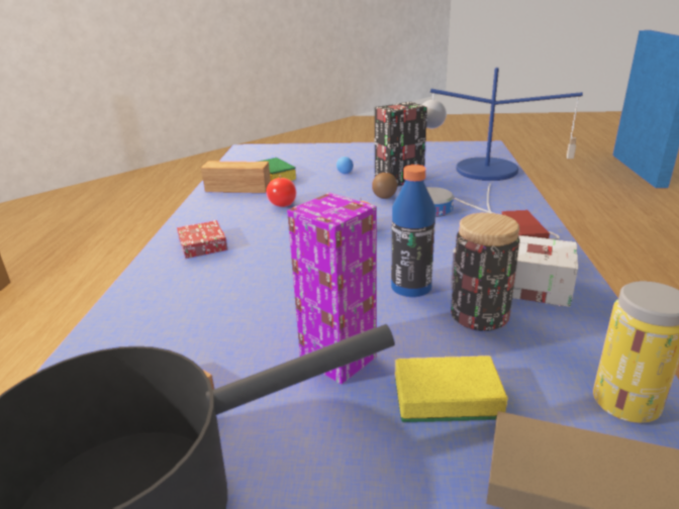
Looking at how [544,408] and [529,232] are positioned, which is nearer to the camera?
[544,408]

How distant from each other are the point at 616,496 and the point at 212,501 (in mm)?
345

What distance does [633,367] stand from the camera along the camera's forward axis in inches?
20.78

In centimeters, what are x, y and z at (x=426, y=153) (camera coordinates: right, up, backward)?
(23.9, 27.8, -144.0)

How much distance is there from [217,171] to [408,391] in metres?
0.792

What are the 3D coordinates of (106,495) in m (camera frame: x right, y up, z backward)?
(-0.220, -0.228, -0.500)

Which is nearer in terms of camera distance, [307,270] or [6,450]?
[6,450]

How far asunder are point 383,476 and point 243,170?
2.719 feet

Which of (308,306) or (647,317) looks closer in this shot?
(647,317)

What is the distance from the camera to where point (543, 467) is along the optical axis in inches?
18.88

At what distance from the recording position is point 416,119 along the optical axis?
3.826 ft

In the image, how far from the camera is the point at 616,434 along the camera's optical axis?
54.7cm

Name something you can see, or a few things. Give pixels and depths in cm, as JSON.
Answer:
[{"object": "bottle", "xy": [412, 236], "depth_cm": 74.9}, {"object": "box", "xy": [333, 274], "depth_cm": 56.2}, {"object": "ball", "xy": [434, 113], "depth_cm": 122.9}, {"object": "sponge", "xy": [449, 389], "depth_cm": 57.2}]

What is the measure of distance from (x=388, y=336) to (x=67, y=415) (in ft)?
1.075

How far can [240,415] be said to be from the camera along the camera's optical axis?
591 millimetres

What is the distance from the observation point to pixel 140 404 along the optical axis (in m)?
0.551

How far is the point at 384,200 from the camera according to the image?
1.145 m

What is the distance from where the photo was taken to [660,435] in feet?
1.784
